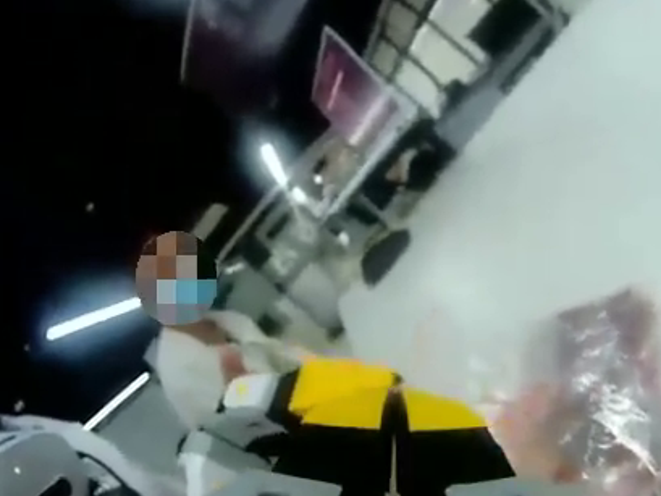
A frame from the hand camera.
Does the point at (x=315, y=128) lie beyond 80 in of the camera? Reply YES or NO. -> YES
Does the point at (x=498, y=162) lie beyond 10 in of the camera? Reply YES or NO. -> YES
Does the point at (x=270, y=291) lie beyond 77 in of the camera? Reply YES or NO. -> YES
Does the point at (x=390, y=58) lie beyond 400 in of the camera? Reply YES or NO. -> NO
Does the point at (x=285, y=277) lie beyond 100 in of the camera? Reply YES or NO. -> YES
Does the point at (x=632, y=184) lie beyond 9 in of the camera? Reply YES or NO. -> NO
